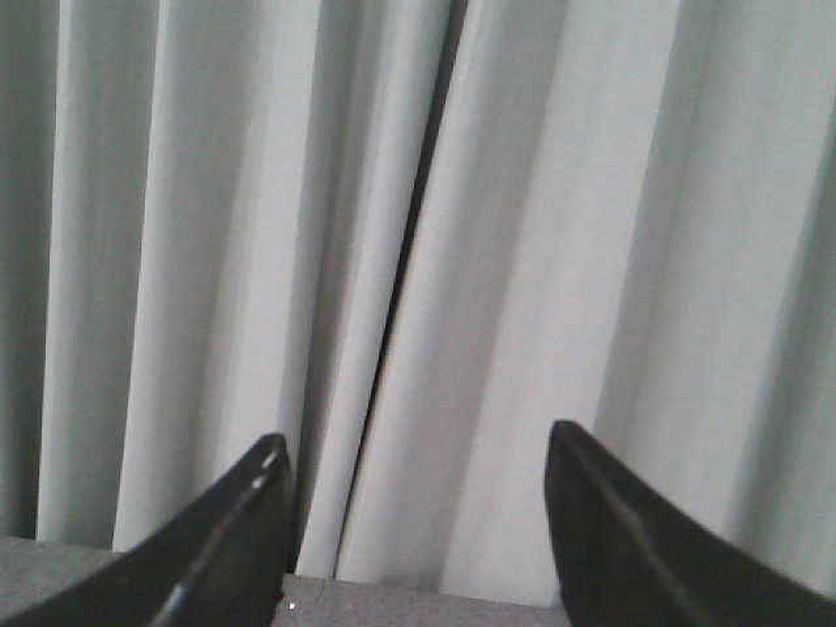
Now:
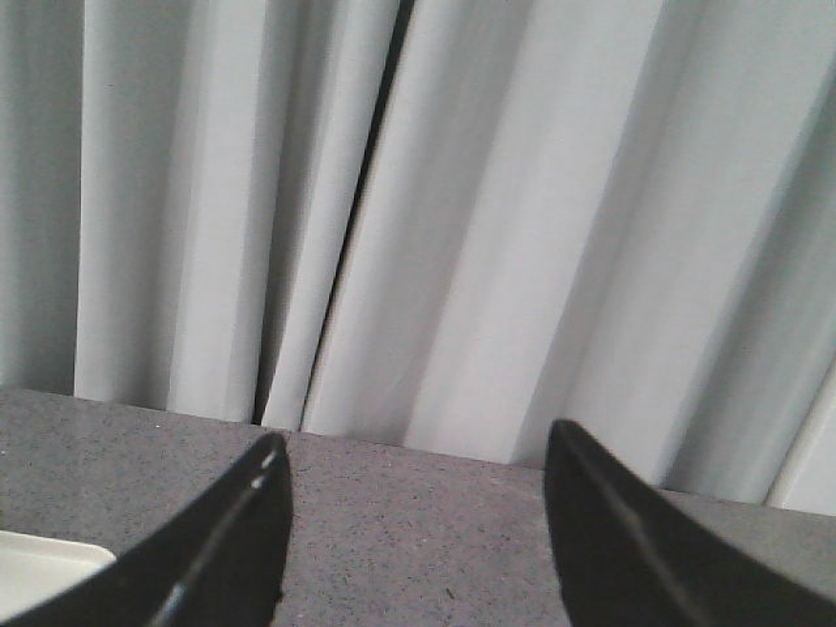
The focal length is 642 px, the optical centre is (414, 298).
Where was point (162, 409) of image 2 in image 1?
hidden
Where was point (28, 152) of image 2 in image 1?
[91, 308]
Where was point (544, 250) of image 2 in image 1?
[569, 380]
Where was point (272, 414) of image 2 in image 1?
[305, 562]
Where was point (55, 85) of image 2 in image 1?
[120, 249]
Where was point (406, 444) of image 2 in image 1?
[443, 590]
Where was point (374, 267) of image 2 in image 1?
[405, 402]
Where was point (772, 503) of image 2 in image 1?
out of view
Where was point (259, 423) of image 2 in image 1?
[293, 568]
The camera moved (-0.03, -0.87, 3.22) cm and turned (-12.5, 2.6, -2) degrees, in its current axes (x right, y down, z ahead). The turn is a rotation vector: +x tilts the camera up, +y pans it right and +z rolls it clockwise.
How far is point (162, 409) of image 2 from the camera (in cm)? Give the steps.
Same point in image 1: hidden, so can't triangulate
Depth: about 71.2 cm
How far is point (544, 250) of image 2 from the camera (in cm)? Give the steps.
Same point in image 1: (569, 380)
Lens distortion: small
Without the rotation = (569, 380) rotated by (12.5, -2.6, 2) degrees = (537, 244)
Disparity in x = 537 - 544 = -7 px, too small to triangulate
Depth: about 62.8 cm
